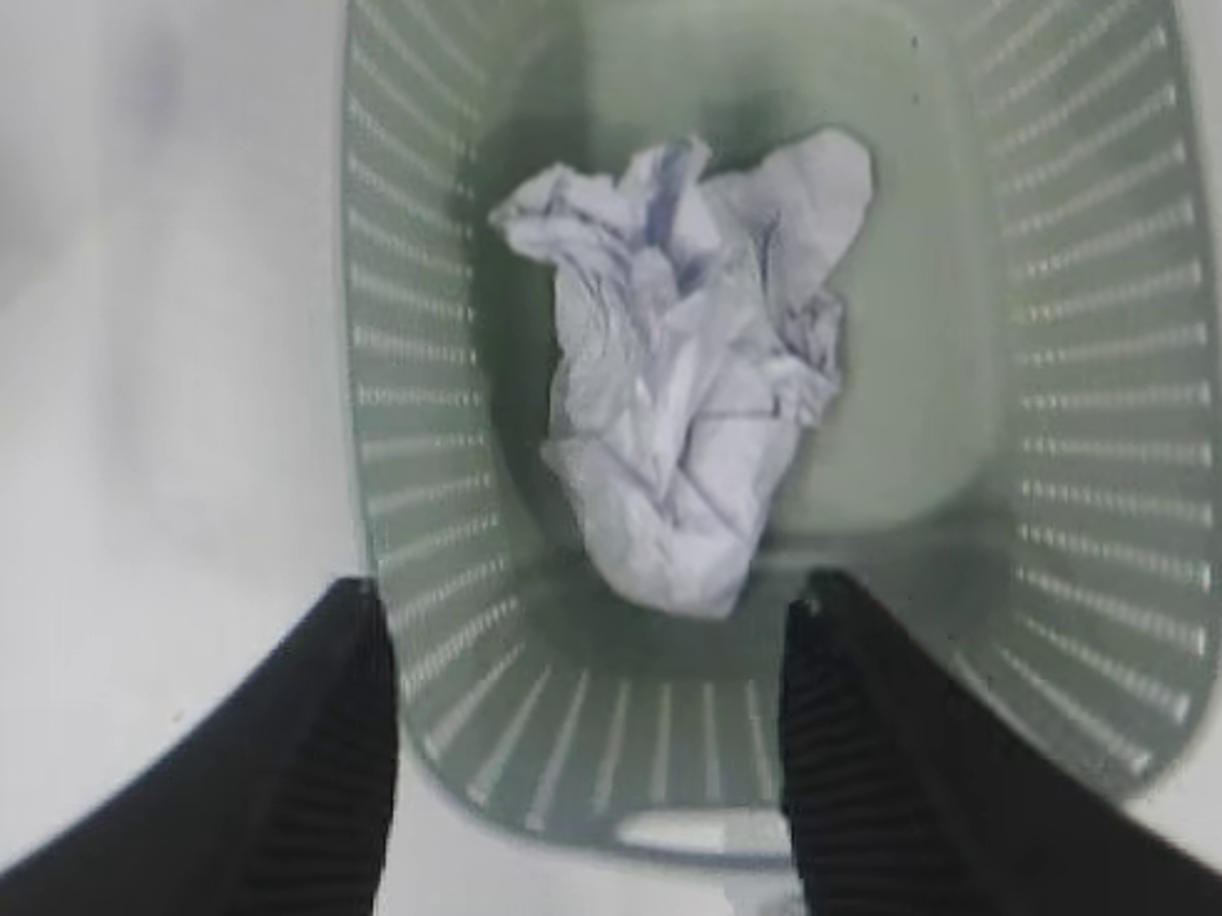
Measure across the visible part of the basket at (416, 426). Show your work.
Actual size: about 16.0 cm
Opposite edges: (347, 338), (1220, 338)
Size in pixels = 1220 - 347 = 873 px
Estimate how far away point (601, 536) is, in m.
0.28
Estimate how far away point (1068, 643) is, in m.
0.26
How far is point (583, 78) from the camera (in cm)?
31.5
